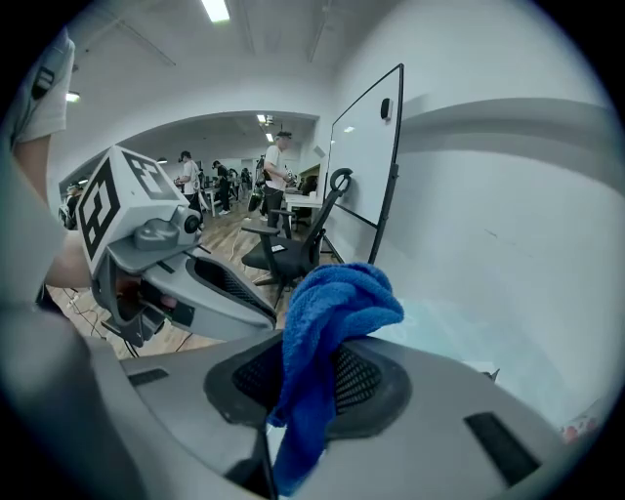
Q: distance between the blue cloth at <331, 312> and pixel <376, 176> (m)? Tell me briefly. Roughly 0.853 meters in a straight line.
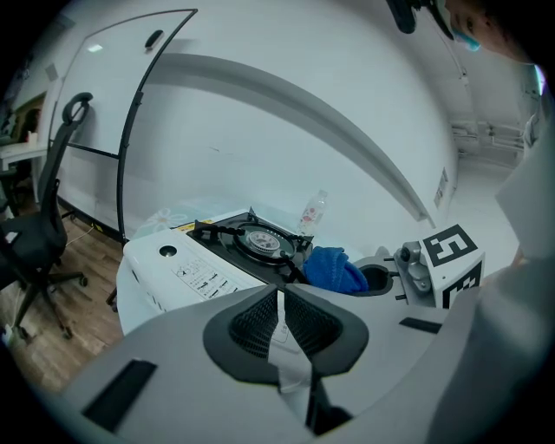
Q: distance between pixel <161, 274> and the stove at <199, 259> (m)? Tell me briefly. Roughly 0.051 meters in a straight line.
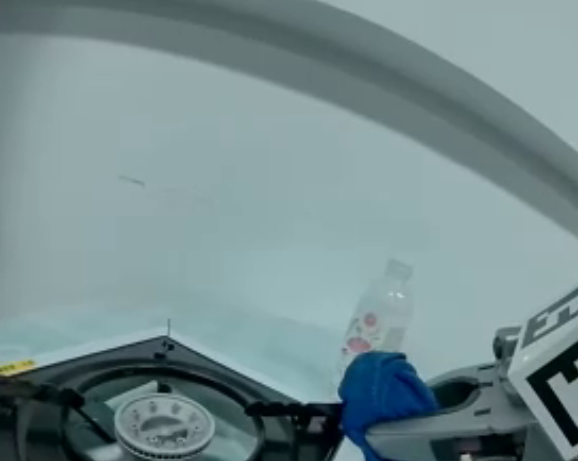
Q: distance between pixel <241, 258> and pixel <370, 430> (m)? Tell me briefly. Roughly 0.659 meters in a straight line.
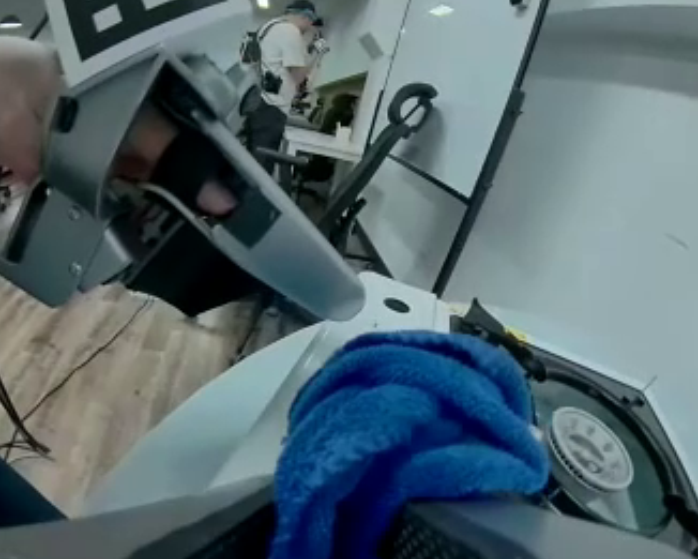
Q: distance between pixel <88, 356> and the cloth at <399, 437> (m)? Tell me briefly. Roughly 1.410 meters in a straight line.
